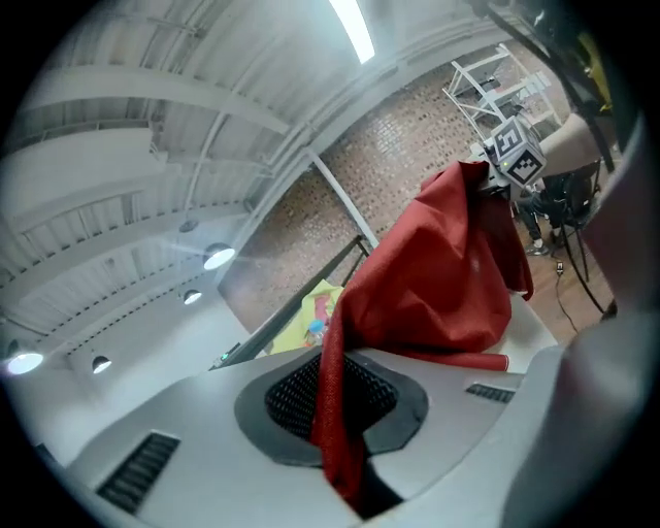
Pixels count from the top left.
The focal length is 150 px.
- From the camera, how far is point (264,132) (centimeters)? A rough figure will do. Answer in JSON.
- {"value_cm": 172}
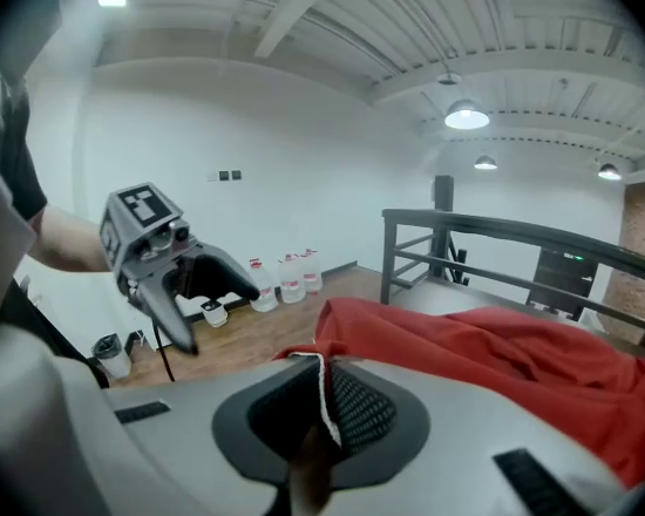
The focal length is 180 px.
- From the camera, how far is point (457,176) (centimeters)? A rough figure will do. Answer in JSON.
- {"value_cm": 410}
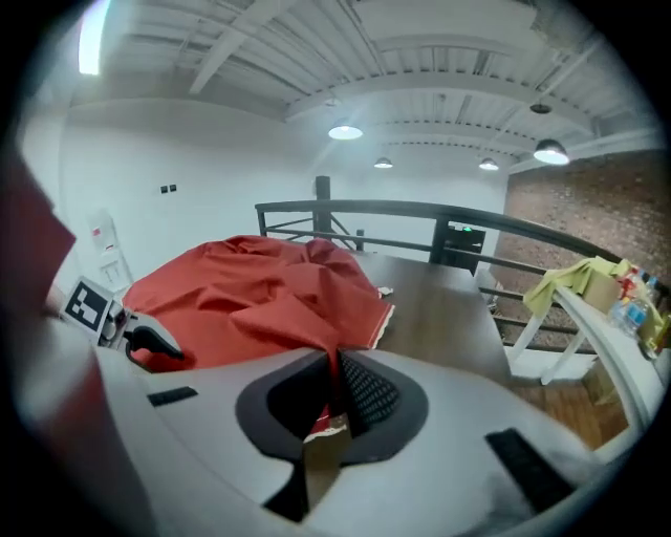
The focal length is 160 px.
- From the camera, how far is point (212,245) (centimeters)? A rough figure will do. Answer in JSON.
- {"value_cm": 61}
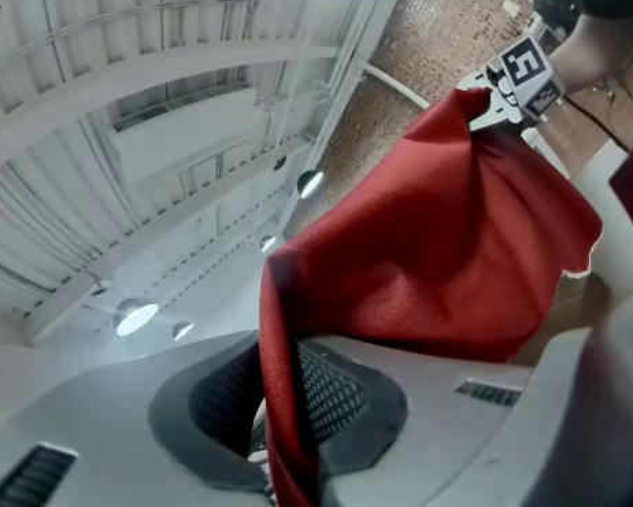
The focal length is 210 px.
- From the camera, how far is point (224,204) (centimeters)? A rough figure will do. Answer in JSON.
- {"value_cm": 352}
